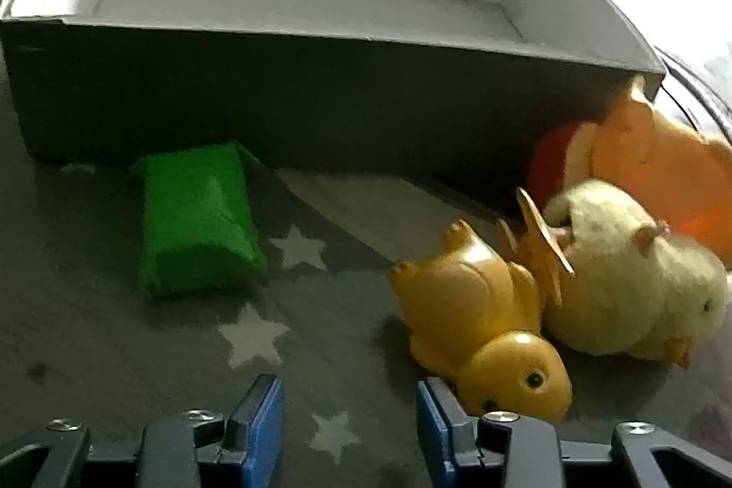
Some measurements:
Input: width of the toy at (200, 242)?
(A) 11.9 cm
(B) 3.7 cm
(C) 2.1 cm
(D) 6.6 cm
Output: B
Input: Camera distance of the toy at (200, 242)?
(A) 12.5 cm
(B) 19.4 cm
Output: B
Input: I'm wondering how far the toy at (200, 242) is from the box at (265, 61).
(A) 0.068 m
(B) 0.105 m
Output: A
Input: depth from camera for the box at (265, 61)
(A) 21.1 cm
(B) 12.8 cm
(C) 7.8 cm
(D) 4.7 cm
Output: A
